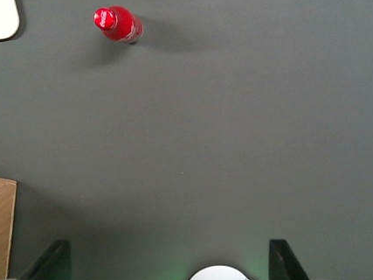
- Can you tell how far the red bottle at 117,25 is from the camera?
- approximately 18.8 inches
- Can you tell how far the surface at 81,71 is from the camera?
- approximately 25.3 inches
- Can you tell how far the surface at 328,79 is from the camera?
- approximately 24.6 inches
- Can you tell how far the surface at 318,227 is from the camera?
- approximately 27.7 inches
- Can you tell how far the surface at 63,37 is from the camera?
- approximately 24.6 inches
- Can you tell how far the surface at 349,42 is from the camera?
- approximately 23.9 inches
